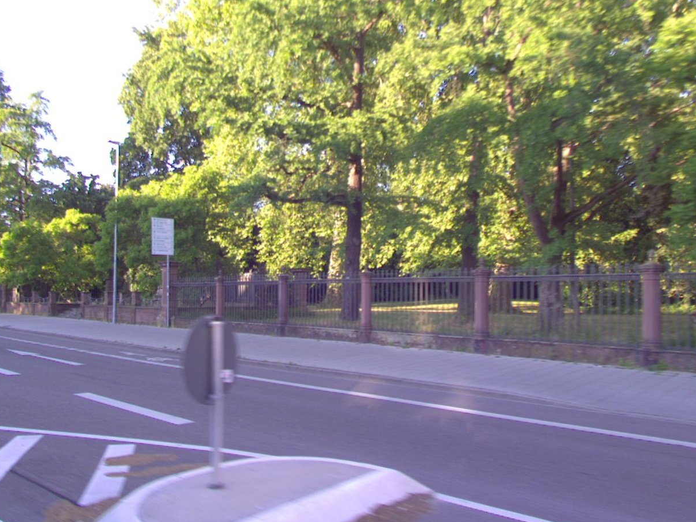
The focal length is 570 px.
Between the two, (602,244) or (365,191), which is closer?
(602,244)

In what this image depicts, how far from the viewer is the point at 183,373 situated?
11.5 m

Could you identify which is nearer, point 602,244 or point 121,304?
point 602,244

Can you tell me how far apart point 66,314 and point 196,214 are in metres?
14.2

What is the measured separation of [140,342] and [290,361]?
7.19 meters

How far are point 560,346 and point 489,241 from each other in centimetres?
770

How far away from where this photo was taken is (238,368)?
12.7 meters

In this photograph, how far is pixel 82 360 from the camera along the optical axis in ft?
44.2

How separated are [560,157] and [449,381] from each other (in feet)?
21.1

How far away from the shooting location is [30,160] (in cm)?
4653

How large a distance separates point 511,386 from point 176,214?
20019 mm

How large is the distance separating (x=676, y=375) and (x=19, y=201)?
50.3m

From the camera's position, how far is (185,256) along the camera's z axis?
25.0 metres

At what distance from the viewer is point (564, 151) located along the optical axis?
13.9 metres

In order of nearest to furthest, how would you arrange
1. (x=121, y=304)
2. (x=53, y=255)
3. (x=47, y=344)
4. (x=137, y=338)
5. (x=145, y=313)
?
(x=47, y=344)
(x=137, y=338)
(x=145, y=313)
(x=121, y=304)
(x=53, y=255)

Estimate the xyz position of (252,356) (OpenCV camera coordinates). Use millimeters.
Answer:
(-2435, 2341, 14268)

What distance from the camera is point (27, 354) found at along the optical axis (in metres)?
14.5

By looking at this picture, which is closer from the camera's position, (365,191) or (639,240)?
(365,191)

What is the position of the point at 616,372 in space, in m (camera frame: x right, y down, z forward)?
(5.04, 2.06, 11.23)

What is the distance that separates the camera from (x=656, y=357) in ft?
38.1

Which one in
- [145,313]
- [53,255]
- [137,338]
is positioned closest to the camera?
[137,338]

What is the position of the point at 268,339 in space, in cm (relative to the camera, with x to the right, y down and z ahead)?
(-259, 249, 1844)

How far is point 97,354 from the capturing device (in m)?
15.0
